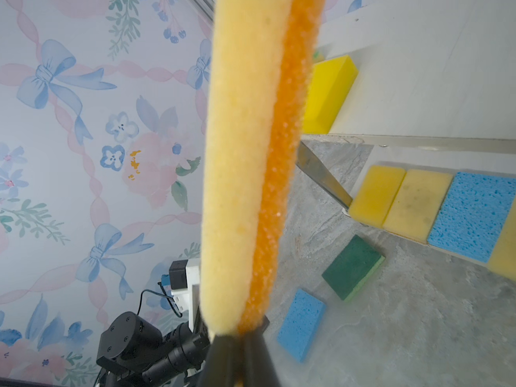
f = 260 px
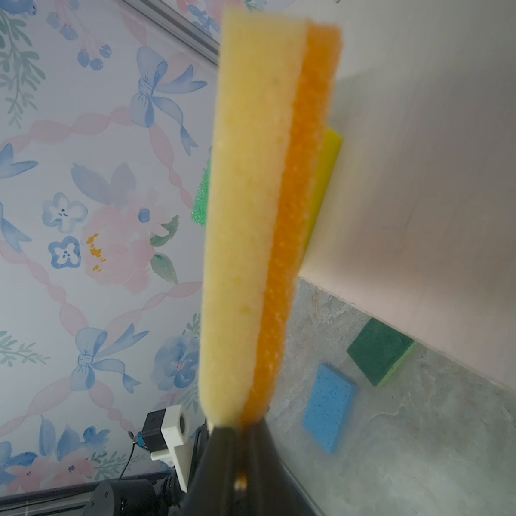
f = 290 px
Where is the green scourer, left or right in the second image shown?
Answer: Right.
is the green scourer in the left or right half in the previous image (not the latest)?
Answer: Right.
